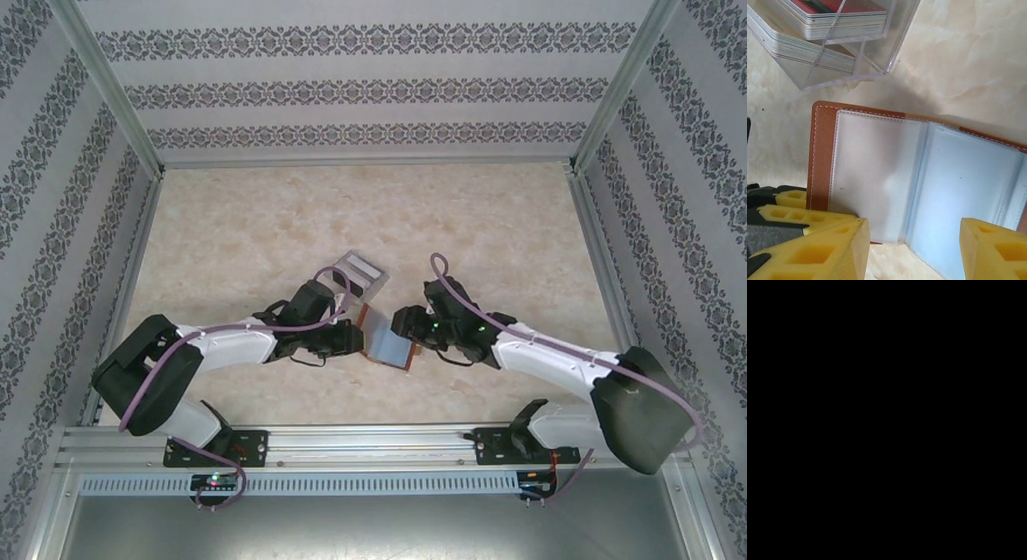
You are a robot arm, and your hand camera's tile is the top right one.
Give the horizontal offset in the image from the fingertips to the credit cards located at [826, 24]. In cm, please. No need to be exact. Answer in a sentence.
The lateral shift required before the jaws line up with the credit cards located at [826, 24] is 5cm left.
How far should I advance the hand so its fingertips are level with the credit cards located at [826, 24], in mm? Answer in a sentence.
Along the gripper's pointing direction, the credit cards located at [826, 24] lies ahead of the fingertips by 80mm.
